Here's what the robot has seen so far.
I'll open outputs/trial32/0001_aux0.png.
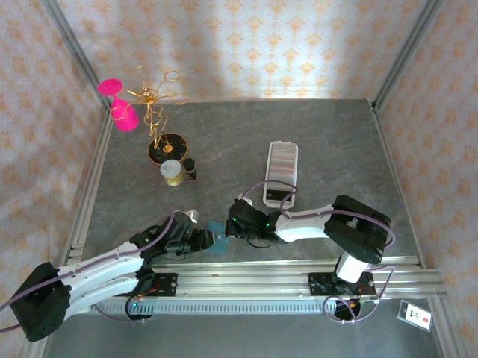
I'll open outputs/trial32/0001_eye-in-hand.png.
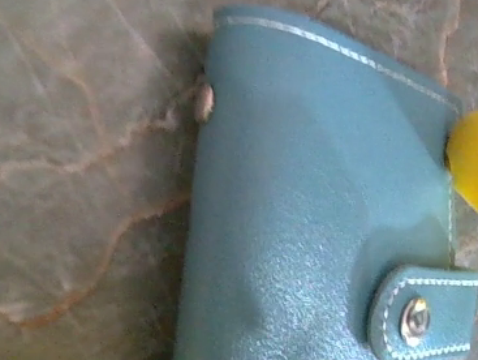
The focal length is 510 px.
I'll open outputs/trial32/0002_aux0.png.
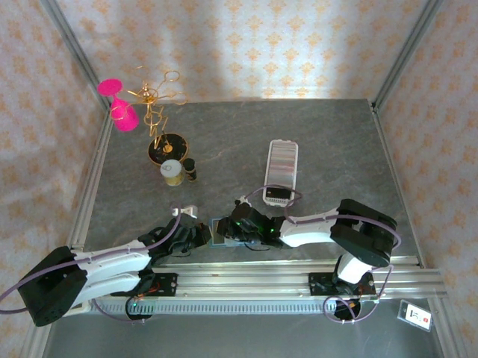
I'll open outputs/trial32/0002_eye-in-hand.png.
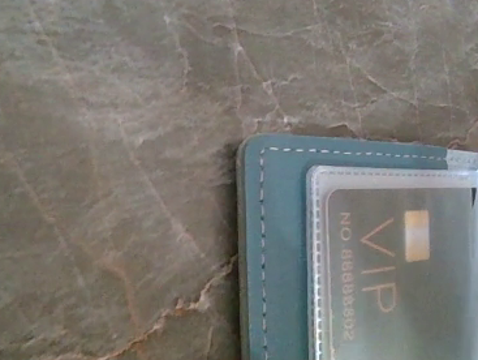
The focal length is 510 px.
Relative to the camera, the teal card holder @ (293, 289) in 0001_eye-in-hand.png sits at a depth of 0.086m.
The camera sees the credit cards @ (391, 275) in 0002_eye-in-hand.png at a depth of 0.107m.
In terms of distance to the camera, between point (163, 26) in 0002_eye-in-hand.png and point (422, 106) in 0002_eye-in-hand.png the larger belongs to point (422, 106) in 0002_eye-in-hand.png.
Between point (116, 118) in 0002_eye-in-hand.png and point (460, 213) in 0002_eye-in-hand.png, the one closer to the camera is point (116, 118) in 0002_eye-in-hand.png.
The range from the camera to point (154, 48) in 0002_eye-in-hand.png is 0.089m.
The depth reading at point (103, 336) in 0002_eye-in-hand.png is 0.080m.
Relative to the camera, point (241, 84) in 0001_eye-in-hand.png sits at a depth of 0.082m.
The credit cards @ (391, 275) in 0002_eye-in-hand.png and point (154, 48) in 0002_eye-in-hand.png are 0.066m apart.
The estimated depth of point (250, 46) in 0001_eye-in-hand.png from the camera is 0.083m.
